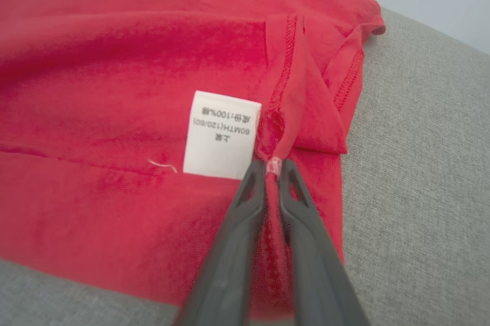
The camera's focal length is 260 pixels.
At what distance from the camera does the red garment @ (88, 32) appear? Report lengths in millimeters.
109 mm

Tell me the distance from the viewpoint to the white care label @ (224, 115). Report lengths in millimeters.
103 mm

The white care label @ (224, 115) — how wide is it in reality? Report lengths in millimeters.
26 mm

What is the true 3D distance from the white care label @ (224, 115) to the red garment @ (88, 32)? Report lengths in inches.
2.8 in

